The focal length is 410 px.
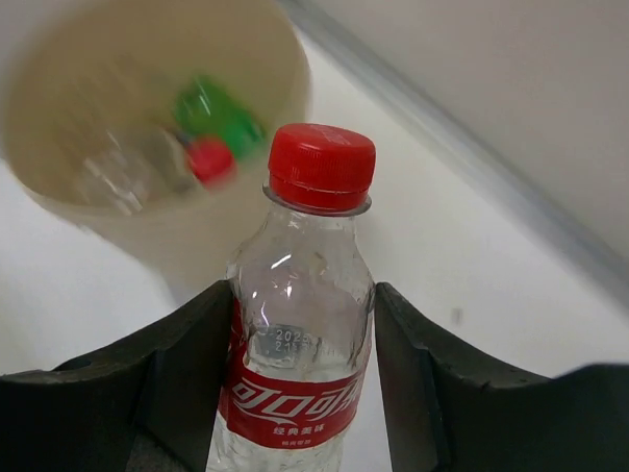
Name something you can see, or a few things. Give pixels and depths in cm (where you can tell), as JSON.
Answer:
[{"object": "clear plastic bottle", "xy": [299, 336]}, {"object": "tan bin", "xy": [70, 117], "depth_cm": 37.8}]

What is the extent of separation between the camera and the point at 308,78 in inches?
12.18

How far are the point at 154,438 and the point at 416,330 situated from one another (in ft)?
0.198

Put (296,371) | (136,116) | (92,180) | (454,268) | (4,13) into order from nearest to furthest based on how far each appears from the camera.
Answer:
(296,371) < (92,180) < (136,116) < (454,268) < (4,13)

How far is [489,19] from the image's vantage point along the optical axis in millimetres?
418

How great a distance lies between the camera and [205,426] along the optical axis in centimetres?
11.3

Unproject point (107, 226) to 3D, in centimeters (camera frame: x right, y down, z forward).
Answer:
(-14.0, -0.6, 27.7)

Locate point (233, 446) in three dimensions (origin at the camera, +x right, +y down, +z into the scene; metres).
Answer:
(-0.027, 0.070, 0.134)

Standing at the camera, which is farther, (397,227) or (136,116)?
(397,227)

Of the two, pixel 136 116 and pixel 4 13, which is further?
pixel 4 13

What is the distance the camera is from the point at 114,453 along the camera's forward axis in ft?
0.215

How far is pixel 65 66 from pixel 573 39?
1.490 ft

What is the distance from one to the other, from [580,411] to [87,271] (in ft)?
1.858

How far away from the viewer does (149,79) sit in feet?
1.393

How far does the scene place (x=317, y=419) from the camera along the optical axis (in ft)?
0.401

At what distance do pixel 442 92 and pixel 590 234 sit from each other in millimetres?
258

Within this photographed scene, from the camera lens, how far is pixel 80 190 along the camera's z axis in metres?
0.368

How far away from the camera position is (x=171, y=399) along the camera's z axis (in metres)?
0.087
